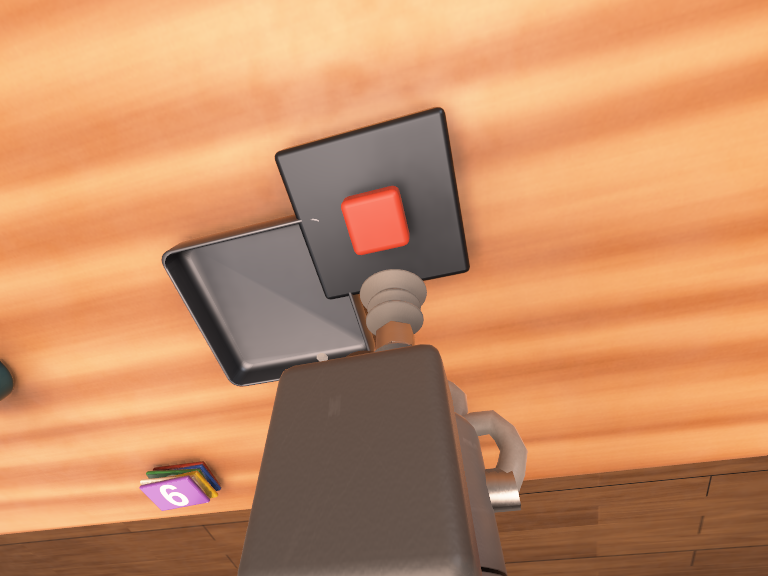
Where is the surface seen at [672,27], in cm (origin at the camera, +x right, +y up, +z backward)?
(14.9, 13.4, -18.7)

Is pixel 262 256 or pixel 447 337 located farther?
pixel 447 337

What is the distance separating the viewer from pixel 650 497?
4.827 ft

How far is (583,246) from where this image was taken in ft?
0.80

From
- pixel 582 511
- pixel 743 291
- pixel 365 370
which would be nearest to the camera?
pixel 365 370

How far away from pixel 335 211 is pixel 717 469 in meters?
1.88

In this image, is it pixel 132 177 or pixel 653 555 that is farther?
pixel 653 555

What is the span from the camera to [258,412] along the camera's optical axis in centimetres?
33.4

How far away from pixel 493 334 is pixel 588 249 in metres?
0.09

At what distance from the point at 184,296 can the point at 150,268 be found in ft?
0.14

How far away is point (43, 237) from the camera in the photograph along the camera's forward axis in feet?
0.87

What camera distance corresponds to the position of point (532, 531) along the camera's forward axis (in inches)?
63.89

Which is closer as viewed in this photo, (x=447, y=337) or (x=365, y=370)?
(x=365, y=370)

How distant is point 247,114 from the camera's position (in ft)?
0.72

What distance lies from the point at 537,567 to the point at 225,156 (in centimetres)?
225.5

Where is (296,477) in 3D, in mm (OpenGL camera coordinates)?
(-13, -28, -55)

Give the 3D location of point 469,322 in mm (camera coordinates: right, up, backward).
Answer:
(65, -26, -276)

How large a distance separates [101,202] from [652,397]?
1.457 ft

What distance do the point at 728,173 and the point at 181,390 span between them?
43.5 cm

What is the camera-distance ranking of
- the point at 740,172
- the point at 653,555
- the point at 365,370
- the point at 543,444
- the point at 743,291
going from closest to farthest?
1. the point at 365,370
2. the point at 740,172
3. the point at 743,291
4. the point at 543,444
5. the point at 653,555

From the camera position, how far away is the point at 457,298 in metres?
0.27

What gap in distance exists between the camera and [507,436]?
87 millimetres

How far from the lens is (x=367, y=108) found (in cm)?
21.3
